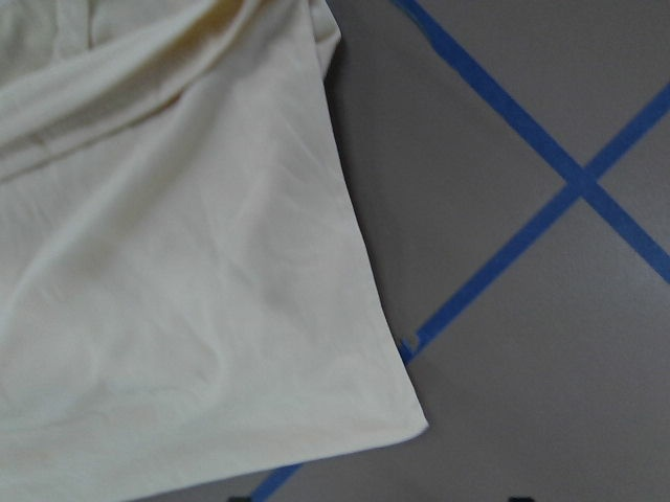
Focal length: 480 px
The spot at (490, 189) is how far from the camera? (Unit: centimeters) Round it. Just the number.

26

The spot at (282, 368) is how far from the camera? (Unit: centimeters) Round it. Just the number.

28

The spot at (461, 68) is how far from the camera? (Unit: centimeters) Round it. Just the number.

24

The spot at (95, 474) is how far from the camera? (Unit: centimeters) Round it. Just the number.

32

